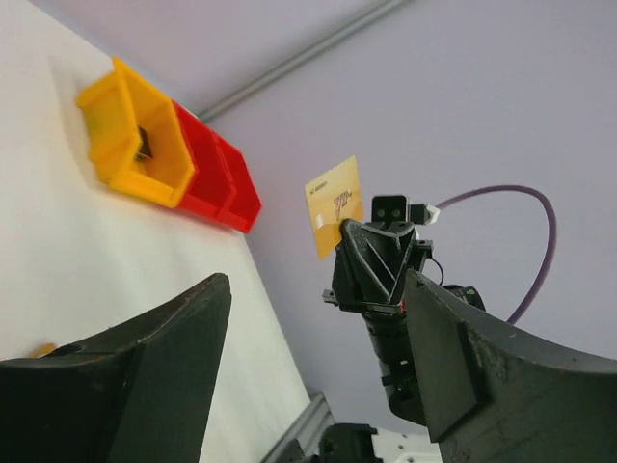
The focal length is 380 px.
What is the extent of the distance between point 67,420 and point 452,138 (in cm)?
84.5

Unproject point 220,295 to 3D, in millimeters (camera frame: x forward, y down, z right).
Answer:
(133, 22, -33)

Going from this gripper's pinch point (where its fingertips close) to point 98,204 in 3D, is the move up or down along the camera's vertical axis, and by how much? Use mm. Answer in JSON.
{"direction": "up", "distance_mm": 53}

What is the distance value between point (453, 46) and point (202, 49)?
536mm

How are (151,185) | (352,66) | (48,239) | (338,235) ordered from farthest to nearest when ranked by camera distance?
(352,66)
(151,185)
(48,239)
(338,235)

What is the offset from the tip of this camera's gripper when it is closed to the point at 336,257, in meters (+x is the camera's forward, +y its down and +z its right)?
(0.159, 0.001, 0.018)

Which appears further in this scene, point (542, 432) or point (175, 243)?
point (175, 243)

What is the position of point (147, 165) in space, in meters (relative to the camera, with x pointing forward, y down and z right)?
(0.590, -0.105, -0.260)

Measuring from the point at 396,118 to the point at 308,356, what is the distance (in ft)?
1.863

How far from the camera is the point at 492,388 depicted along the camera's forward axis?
0.240ft

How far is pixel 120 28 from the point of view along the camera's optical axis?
2.110ft

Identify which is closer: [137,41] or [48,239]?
[48,239]

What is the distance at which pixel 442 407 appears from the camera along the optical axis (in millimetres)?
102

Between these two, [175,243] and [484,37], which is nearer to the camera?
[175,243]

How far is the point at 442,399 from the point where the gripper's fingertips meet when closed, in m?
0.064

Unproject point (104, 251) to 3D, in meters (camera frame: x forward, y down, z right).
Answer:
(0.435, 0.022, -0.243)

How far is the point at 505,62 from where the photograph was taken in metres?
0.782

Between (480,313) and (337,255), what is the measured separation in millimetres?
209

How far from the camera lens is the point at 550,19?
765 mm

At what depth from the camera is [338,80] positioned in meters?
0.882

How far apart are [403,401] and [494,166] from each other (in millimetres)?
561

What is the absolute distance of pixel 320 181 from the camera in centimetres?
26.2

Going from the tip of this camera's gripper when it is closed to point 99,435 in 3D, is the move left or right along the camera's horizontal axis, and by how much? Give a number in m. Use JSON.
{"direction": "left", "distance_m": 0.038}

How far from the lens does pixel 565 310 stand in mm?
714

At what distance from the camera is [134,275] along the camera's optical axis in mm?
462

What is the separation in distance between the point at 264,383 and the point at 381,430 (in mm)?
213

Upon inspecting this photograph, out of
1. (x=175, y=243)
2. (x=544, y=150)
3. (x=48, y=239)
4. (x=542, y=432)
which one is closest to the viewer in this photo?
(x=542, y=432)
